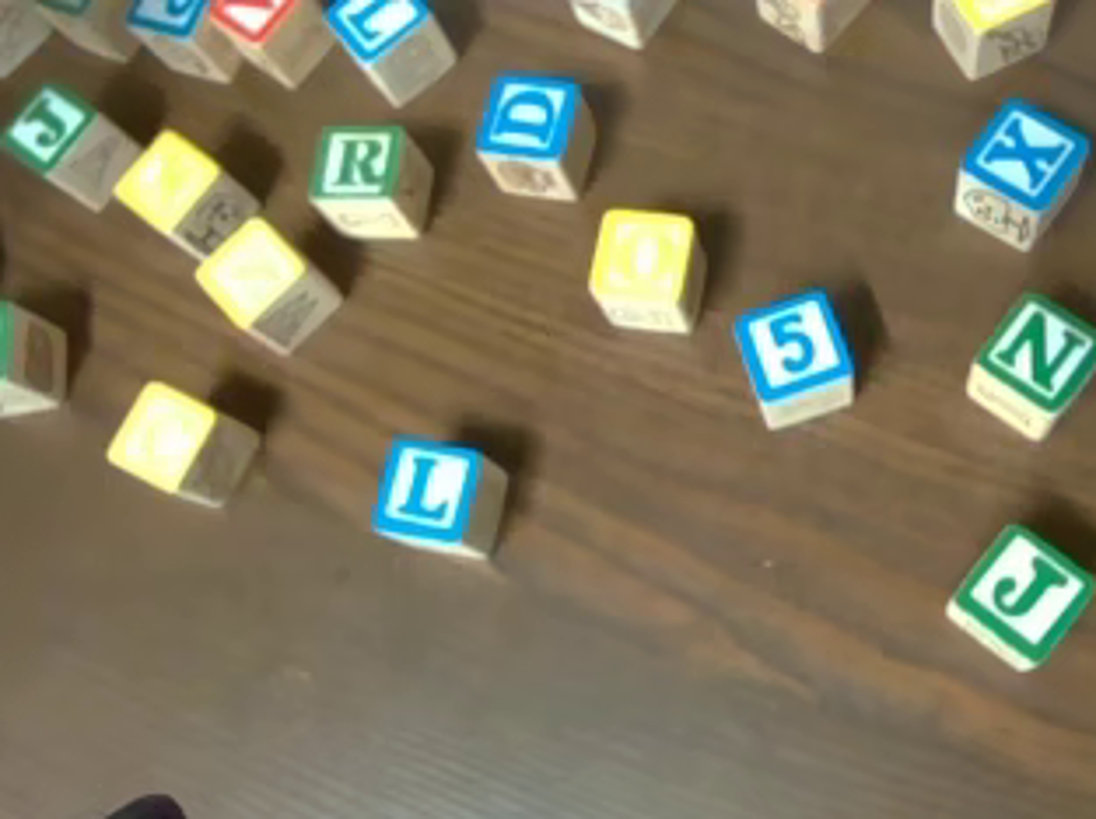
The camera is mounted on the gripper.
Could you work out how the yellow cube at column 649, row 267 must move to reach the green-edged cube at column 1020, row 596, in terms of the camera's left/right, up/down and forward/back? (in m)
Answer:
Right: 0.107 metres, down: 0.100 metres, back: 0.042 metres
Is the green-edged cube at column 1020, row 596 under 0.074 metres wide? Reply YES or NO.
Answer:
YES
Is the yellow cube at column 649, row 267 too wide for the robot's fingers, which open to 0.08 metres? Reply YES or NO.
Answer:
NO
